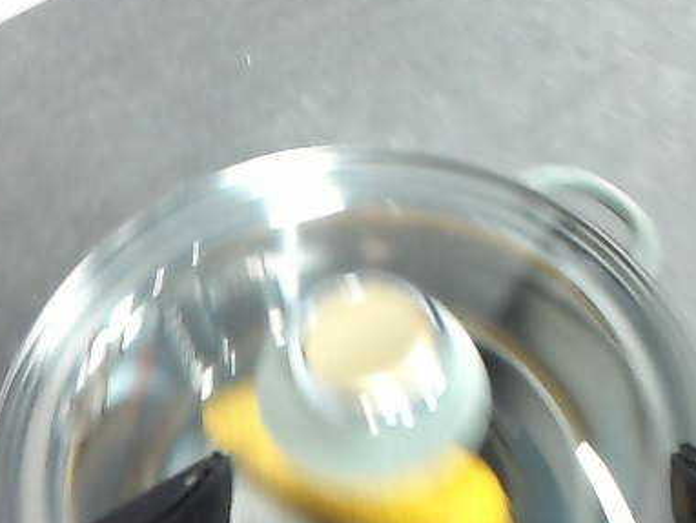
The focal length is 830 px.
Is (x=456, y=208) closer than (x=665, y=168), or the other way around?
(x=456, y=208)

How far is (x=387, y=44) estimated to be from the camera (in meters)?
0.577

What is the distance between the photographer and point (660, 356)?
0.294m

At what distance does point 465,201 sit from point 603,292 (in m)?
0.066

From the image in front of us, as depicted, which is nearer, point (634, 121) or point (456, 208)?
point (456, 208)

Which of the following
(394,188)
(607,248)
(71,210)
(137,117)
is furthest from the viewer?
(137,117)

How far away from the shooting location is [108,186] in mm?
517

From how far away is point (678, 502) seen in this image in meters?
0.122

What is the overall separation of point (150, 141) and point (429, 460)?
13.84 inches

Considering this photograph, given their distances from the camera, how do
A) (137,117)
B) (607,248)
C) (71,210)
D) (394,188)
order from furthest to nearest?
(137,117) → (71,210) → (394,188) → (607,248)

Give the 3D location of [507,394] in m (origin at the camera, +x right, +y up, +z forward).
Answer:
(0.072, -0.061, 0.369)

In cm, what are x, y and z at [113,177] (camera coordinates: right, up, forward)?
(-13.8, 4.9, 52.0)

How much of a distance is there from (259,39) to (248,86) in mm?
45

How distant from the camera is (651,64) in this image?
0.560 m

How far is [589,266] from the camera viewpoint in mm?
316

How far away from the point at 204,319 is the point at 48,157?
0.259 meters

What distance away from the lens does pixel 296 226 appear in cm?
33.3

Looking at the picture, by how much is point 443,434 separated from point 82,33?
17.65 inches

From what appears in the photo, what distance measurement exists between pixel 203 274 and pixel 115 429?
6.4cm

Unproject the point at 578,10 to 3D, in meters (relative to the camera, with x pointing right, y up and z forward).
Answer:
(0.165, 0.181, 0.592)

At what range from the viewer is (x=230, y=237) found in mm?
325

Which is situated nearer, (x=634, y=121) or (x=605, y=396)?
(x=605, y=396)

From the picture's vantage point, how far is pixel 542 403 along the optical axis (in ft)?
1.182
